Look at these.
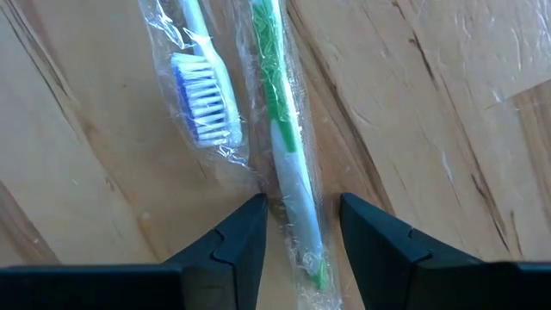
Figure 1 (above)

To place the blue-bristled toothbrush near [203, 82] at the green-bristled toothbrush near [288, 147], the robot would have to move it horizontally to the right in the image.
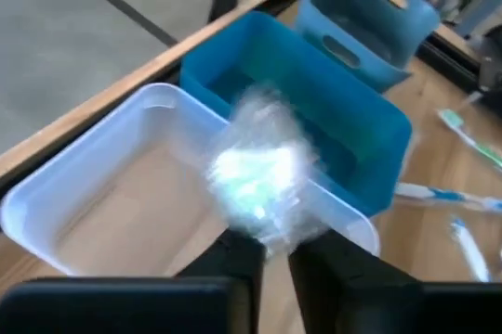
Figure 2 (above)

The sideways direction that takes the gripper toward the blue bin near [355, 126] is right.
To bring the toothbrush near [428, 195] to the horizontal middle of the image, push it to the left.
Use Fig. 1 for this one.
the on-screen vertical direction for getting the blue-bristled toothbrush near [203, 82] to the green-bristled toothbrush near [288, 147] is down
